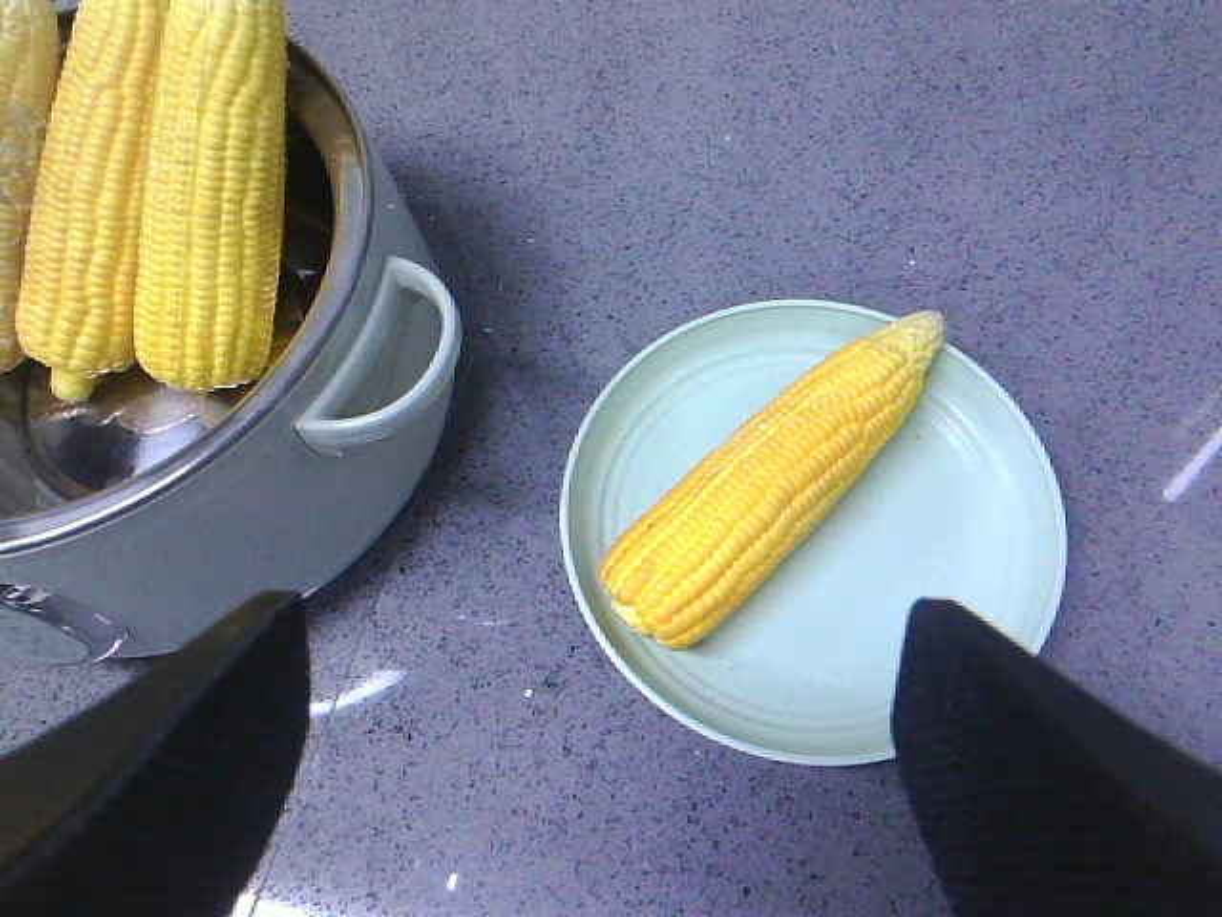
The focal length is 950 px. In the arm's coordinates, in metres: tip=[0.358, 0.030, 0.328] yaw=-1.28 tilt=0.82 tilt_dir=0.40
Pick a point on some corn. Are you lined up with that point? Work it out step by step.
Corn: pixel (707, 545)
Where the gripper would land if lowered straight down: (675, 814)
Gap right in the image ≈ 0.015 m
Gap up in the image ≈ 0.089 m
Image right, in the arm's axes = (cos(yaw), sin(yaw)) = (cos(-1.28), sin(-1.28)) = (0.287, -0.958)
Image up, in the arm's axes = (-sin(yaw), cos(yaw)) = (0.958, 0.287)
Move = gap right × image right + gap up × image up = 0.015 × (0.287, -0.958) + 0.089 × (0.958, 0.287) = (0.090, 0.011) m
Goal = tip + move = (0.358, 0.030) + (0.090, 0.011) = (0.448, 0.041) m
Length of the move = √(0.090² + 0.011²) = 0.091 m
Lined up (within 0.02 m)? 0.091 ≥ 0.02, so no
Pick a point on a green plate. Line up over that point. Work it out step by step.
Green plate: pixel (957, 514)
Where the gripper would land if lowered straight down: (675, 814)
Gap right in the image ≈ 0.117 m
Gap up in the image ≈ 0.114 m
Image right, in the arm's axes = (cos(yaw), sin(yaw)) = (cos(-1.28), sin(-1.28)) = (0.287, -0.958)
Image up, in the arm's axes = (-sin(yaw), cos(yaw)) = (0.958, 0.287)
Move = gap right × image right + gap up × image up = 0.117 × (0.287, -0.958) + 0.114 × (0.958, 0.287) = (0.143, -0.079) m
Goal = tip + move = (0.358, 0.030) + (0.143, -0.079) = (0.501, -0.049) m
Length of the move = √(0.143² + (-0.079)²) = 0.163 m
Lined up before the move (within 0.02 m)? 0.163 ≥ 0.02, so no
